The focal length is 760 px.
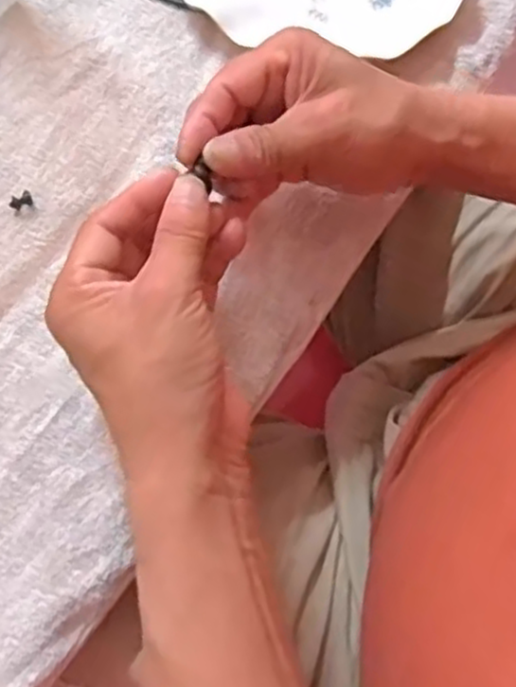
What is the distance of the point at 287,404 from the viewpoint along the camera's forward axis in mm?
560

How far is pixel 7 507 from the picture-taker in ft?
1.216

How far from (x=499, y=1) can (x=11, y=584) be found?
44.2cm

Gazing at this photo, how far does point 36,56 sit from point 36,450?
0.236 m

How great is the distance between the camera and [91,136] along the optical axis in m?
0.425

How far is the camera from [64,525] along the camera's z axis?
370 millimetres

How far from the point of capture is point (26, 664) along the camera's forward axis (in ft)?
1.163

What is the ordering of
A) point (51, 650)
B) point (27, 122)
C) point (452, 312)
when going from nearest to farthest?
1. point (51, 650)
2. point (27, 122)
3. point (452, 312)

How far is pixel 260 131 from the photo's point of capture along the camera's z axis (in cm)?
34.2

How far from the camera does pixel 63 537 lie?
1.208ft

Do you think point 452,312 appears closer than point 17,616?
No

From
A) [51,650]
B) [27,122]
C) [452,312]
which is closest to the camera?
[51,650]

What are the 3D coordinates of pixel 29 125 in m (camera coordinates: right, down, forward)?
(-0.134, -0.128, 0.425)

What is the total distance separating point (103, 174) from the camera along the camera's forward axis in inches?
16.51

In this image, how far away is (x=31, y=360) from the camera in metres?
0.388

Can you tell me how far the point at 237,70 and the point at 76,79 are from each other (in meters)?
0.141

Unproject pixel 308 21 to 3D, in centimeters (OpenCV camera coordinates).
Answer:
(3.2, -20.2, 45.1)

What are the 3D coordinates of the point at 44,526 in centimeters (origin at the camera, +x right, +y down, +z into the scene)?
(-9.9, 8.1, 36.9)

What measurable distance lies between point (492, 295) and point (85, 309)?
0.263m

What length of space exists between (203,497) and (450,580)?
0.320 feet

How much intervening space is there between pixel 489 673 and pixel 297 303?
18.4 cm
